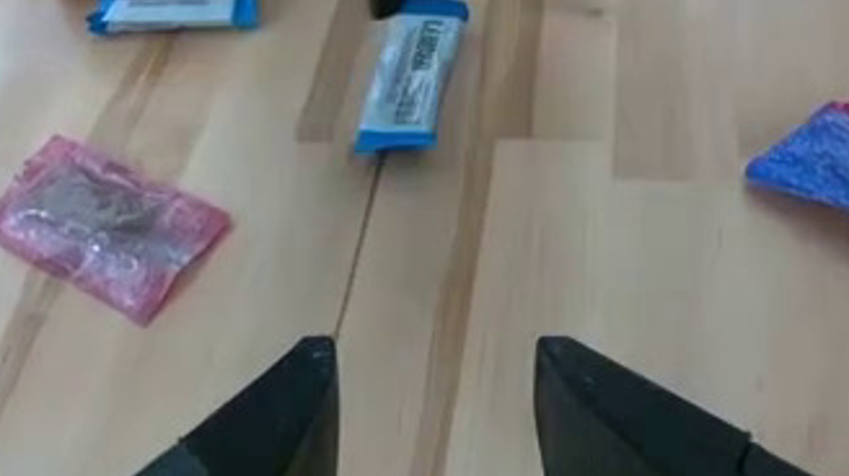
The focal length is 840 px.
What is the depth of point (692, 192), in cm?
29.1
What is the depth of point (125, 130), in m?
0.39
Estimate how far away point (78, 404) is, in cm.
29.9
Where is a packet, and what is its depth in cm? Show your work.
Position in the image: (415, 78)
Opposite edges: (375, 68), (445, 86)
Size in pixels = √((445 − 375)² + (86 − 68)²) = 72 px
Actual size ≈ 3.1 cm
Depth = focal length × actual size ÷ size in pixels = 840 × 3.1 ÷ 72 = 36.2 cm
